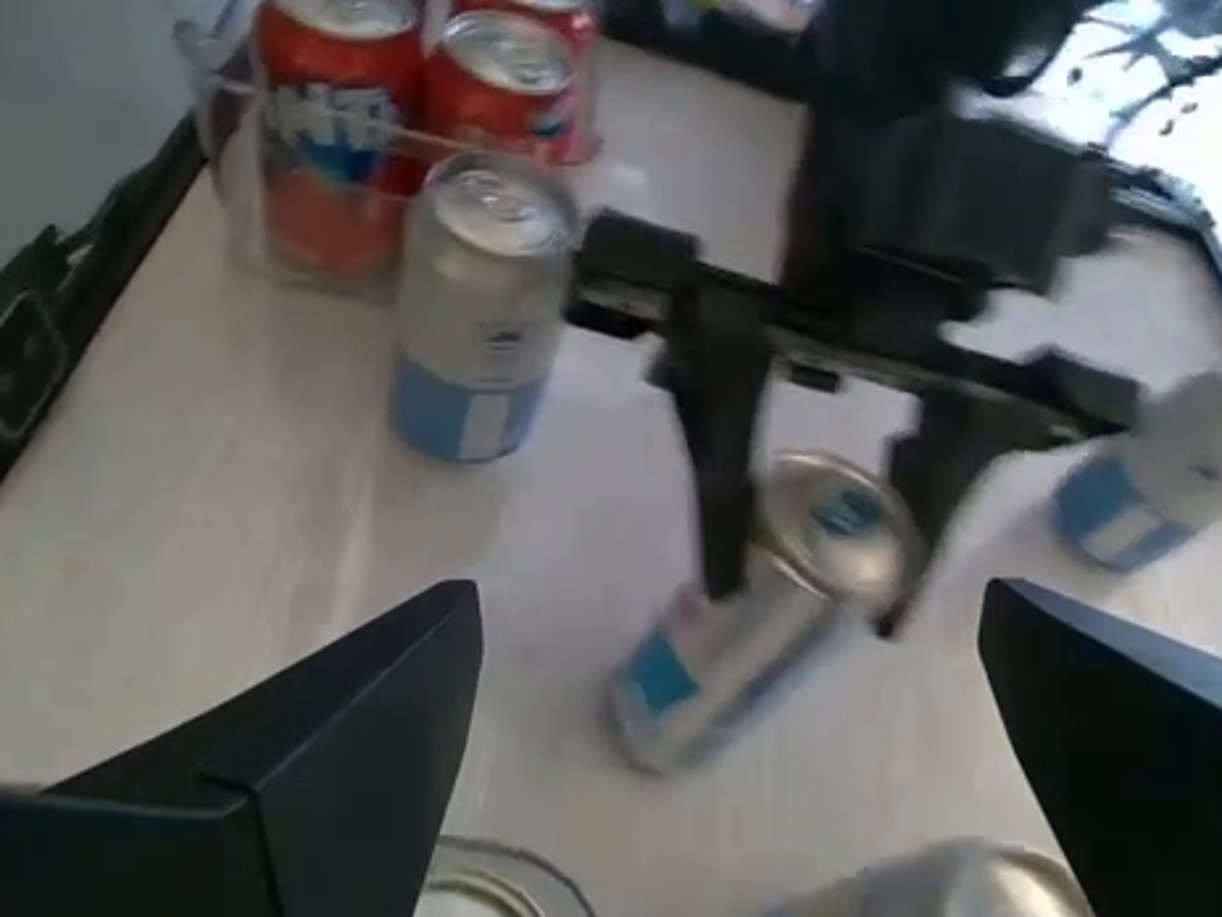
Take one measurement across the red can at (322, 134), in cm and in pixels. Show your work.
Real span ~ 5.6 cm
Opposite edges: (262, 134), (396, 134)
Span in pixels = 396 - 262 = 134 px
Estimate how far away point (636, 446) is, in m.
0.415
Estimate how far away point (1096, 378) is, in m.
0.250
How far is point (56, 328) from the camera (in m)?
0.329
